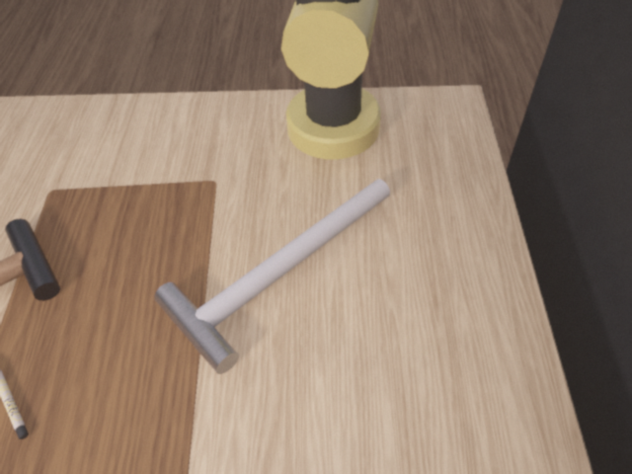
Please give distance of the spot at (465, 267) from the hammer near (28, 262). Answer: Straight line: 47.3 centimetres.
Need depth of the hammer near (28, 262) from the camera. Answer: Roughly 57.8 centimetres from the viewpoint.
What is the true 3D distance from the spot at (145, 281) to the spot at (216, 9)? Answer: Around 197.7 centimetres.
